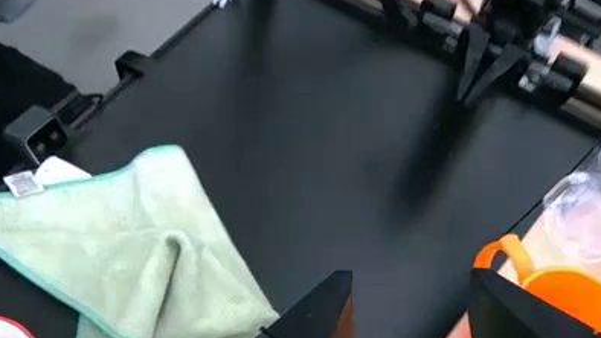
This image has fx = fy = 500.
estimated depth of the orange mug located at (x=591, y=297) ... 27.5 cm
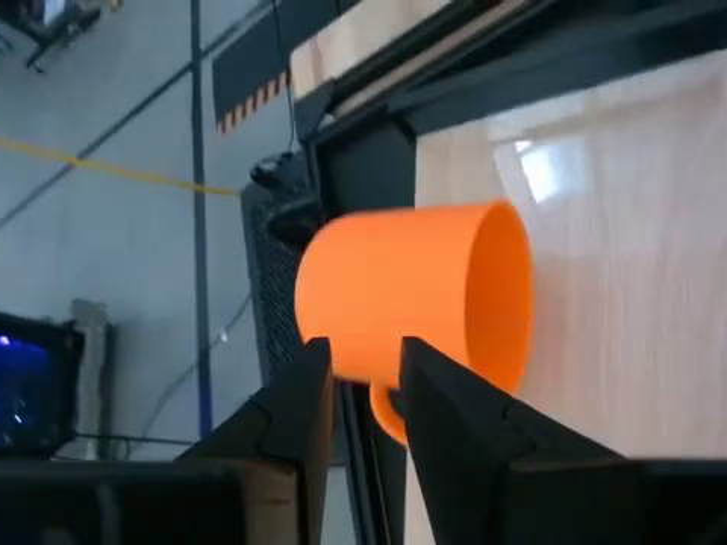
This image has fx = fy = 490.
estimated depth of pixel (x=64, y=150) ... 325.2 cm
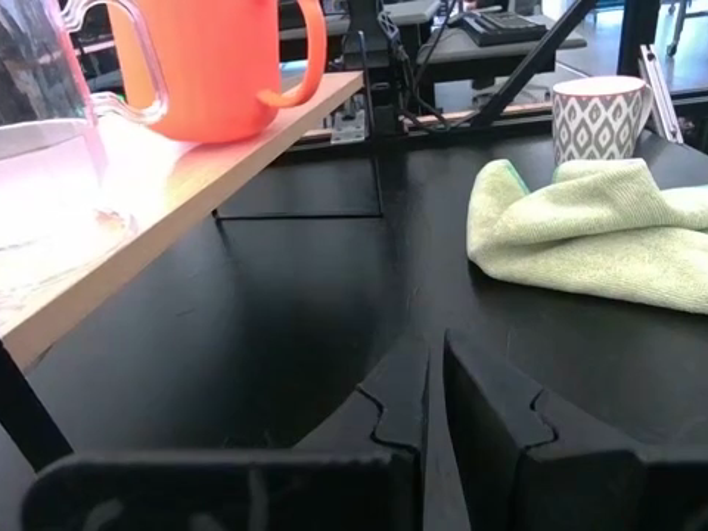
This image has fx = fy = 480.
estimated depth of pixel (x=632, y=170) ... 32.7 cm
